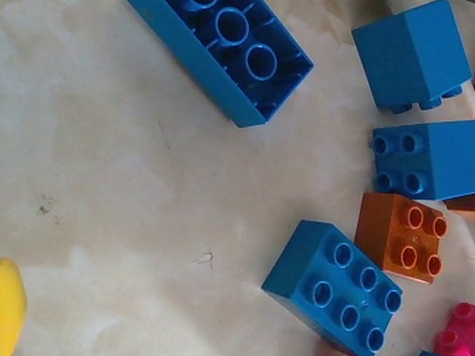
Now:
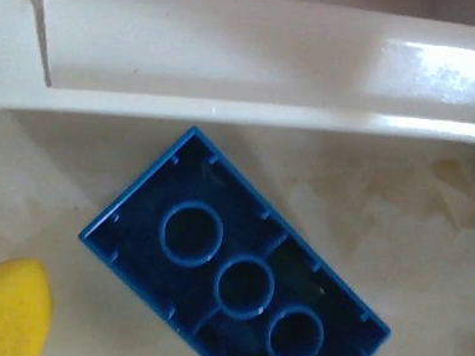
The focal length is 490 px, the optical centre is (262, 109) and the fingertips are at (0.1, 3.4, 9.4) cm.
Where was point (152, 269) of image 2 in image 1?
[177, 8]
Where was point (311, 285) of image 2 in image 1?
[268, 35]
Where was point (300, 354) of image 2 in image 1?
[264, 72]
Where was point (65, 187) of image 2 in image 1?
out of view
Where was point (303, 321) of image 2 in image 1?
[264, 55]
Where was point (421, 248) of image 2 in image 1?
[319, 51]
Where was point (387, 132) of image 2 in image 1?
out of view
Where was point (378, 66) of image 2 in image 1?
out of view
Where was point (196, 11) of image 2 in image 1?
out of view
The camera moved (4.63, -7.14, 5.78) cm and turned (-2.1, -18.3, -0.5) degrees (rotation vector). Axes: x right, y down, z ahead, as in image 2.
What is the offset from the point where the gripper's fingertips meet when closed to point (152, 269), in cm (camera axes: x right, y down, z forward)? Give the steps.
Match in image 1: (177, 8)
Lens distortion: small
Without the rotation = (177, 8) rotated by (2.1, 18.3, 0.5) degrees = (336, -11)
Parallax in y = -11 - 269 = -280 px
Pixels from centre = -11 - 109 = -120 px
Depth = (focal length · move down - pixels from centre · move ahead) / parallax = (490 · (-7.14) - (-120) · 5.78) / (-280) = (-3498.6 - (-693.6)) / (-280) = -2805 / (-280) = 10.0 cm
Right of the camera = (x - centre x) · depth / focal length = (152 - 262) · 10.0 / 490 = -2.2 cm
Down from the camera = (y - centre y) · depth / focal length = (269 - 109) · 10.0 / 490 = 3.3 cm
Offset = (right, down, depth) - fingertips = (-2.2, 3.3, 10.0) - (0.1, 3.4, 9.4) = (-2.3, -0.1, 0.6) cm
Between the fingers? maybe
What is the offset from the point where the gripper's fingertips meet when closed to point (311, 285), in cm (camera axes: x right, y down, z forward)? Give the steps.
Match in image 1: (268, 35)
Lens distortion: small
Without the rotation = (268, 35) rotated by (2.1, 18.3, 0.5) degrees = (432, 12)
Parallax in y = 12 - 285 = -273 px
Pixels from centre = 12 - 109 = -97 px
Depth = (focal length · move down - pixels from centre · move ahead) / parallax = (490 · (-7.14) - (-97) · 5.78) / (-273) = (-3498.6 - (-560.66)) / (-273) = -2937.94 / (-273) = 10.8 cm
Right of the camera = (x - centre x) · depth / focal length = (311 - 262) · 10.8 / 490 = 1.1 cm
Down from the camera = (y - centre y) · depth / focal length = (285 - 109) · 10.8 / 490 = 3.9 cm
Offset = (right, down, depth) - fingertips = (1.1, 3.9, 10.8) - (0.1, 3.4, 9.4) = (1.0, 0.5, 1.4) cm
Between the fingers? maybe
